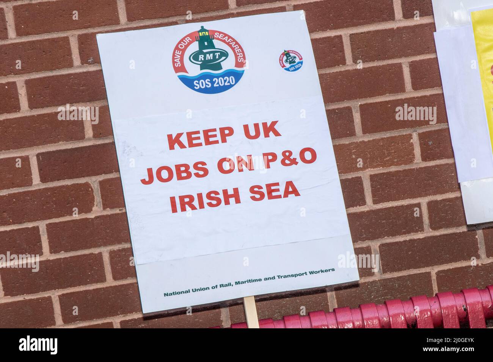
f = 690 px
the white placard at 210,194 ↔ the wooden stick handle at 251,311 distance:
0.30 m
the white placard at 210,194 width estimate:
0.51 m
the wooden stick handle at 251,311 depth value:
1.66 m
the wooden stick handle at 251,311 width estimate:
0.03 m
